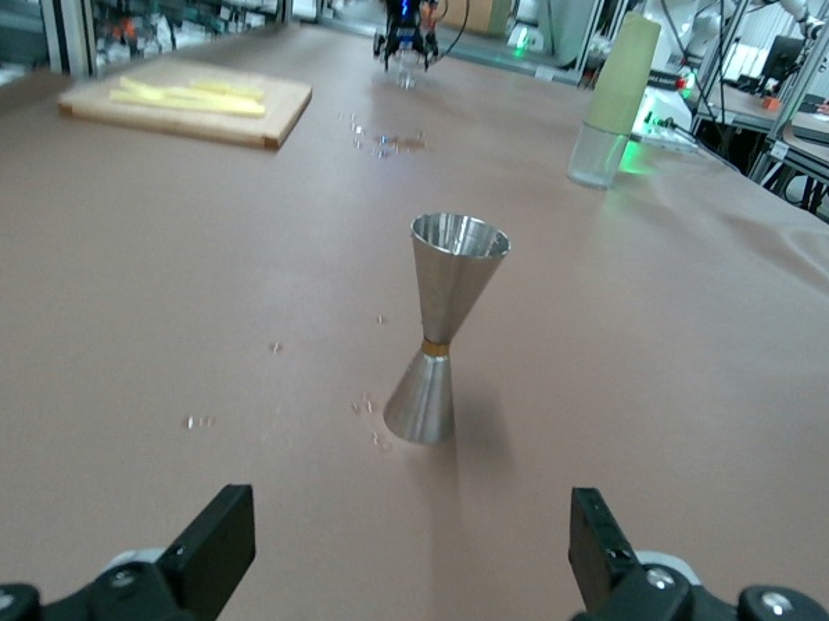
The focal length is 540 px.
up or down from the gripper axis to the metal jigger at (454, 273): up
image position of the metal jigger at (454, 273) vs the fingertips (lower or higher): higher
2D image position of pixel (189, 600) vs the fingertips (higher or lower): lower
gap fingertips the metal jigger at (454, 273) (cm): 10.1
